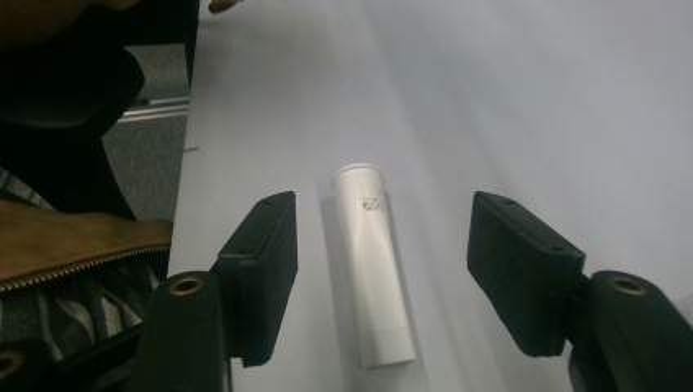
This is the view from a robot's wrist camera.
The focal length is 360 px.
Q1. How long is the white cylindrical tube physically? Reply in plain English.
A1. 8.7 cm.

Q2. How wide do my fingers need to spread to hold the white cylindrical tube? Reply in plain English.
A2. Somewhere near 1.9 cm.

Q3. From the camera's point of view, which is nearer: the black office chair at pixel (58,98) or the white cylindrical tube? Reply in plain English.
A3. That would be the white cylindrical tube.

